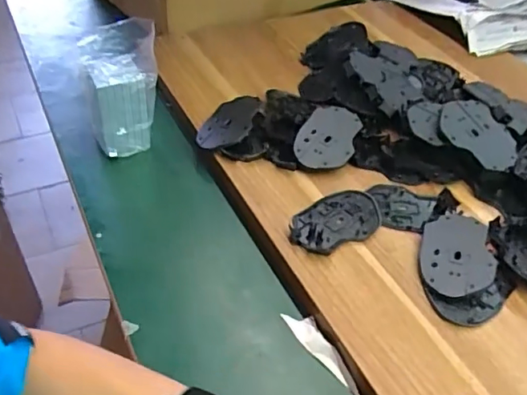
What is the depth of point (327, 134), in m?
0.68
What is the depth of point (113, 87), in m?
0.65
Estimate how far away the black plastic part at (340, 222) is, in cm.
60.9
